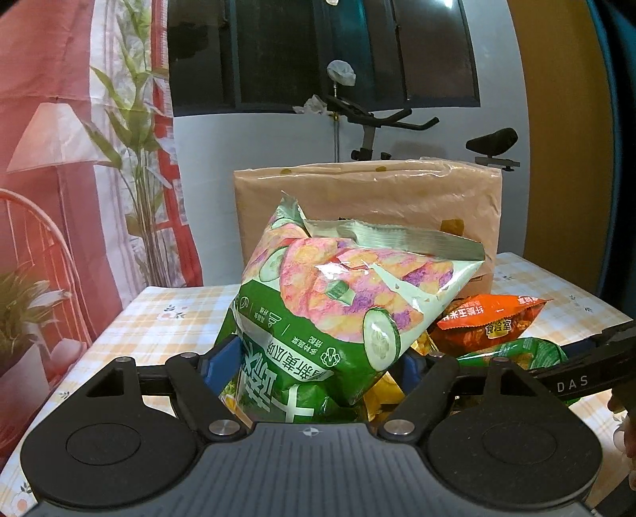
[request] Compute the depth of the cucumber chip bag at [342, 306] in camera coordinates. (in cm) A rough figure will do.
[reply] 12 cm.
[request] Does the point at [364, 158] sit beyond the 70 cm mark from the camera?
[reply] Yes.
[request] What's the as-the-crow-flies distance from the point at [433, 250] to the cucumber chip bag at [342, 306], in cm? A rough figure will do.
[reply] 5 cm.
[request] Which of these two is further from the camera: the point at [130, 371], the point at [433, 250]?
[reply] The point at [433, 250].
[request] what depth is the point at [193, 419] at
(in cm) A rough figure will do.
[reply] 6 cm.
